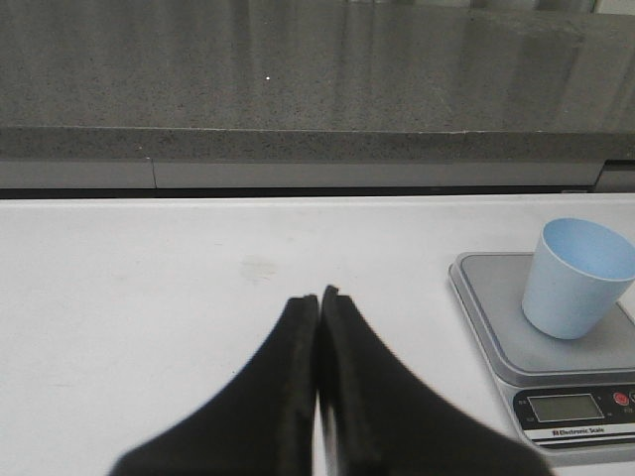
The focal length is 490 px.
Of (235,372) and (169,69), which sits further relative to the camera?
(169,69)

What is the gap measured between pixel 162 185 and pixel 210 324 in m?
0.225

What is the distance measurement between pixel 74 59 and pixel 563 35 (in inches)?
33.90

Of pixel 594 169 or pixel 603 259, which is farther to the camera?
pixel 594 169

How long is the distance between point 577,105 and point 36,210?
699 millimetres

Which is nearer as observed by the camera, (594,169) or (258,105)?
(258,105)

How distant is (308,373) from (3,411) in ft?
1.255

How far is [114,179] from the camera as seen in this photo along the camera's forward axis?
0.586 meters

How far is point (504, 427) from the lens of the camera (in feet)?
1.254

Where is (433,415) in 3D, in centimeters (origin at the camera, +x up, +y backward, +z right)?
(-2.8, -6.9, 1.6)

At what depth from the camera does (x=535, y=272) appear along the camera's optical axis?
0.404 m

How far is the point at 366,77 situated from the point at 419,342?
40.5 cm

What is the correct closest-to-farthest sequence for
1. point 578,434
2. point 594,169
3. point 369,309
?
1. point 578,434
2. point 369,309
3. point 594,169

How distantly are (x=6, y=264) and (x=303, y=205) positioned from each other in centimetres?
31.9

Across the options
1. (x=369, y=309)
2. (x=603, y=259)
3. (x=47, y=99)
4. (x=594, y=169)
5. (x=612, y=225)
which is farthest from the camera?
(x=594, y=169)

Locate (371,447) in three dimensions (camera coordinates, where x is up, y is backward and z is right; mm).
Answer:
(-29, -61, 7)

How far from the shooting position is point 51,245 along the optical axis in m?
0.515

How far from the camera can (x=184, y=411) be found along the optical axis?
376 mm

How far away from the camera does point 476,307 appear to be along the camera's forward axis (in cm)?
43.9

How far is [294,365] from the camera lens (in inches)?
3.40

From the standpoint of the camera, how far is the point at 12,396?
14.78 inches

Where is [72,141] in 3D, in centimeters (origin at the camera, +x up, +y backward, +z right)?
(8.1, -53.5, -26.8)

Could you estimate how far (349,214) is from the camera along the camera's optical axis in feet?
1.952
